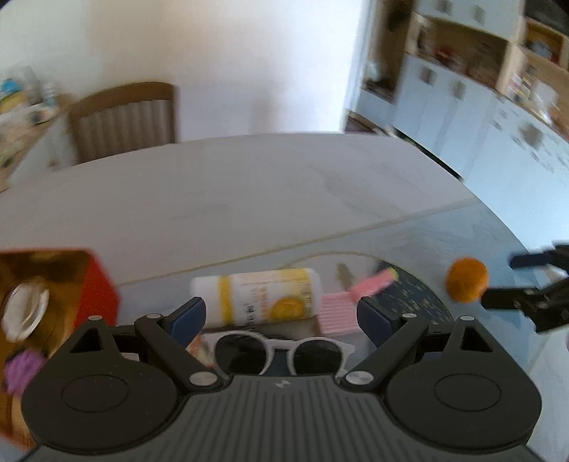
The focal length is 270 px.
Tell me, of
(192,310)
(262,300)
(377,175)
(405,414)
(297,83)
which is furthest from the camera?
(297,83)

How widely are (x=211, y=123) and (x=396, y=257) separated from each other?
101.4 cm

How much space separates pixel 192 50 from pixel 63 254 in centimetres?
96.2

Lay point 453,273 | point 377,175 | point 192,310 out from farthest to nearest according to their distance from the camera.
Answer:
point 377,175 > point 453,273 > point 192,310

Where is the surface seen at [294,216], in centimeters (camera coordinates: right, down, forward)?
(1.7, -2.6, 33.8)

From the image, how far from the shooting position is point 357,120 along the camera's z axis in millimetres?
2767

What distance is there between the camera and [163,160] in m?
0.409

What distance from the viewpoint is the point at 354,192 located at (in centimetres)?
39.4

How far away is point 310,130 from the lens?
127.4 centimetres

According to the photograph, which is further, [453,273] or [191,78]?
[191,78]

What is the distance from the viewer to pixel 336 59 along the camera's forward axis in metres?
1.030

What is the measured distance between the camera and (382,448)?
0.118 ft

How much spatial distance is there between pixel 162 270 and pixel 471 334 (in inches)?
10.51

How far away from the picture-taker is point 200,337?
19.6 centimetres

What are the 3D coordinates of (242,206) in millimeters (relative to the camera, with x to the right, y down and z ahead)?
(-51, -39, 342)

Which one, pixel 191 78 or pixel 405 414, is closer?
pixel 405 414

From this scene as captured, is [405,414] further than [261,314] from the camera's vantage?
No

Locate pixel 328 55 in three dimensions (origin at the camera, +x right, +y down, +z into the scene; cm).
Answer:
(21.7, -83.0, 100.4)

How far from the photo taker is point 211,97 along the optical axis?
3.182 feet

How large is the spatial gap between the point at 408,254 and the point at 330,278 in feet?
0.381

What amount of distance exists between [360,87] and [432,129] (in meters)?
1.095

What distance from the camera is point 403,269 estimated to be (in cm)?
29.2

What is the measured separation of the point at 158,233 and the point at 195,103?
88.9cm
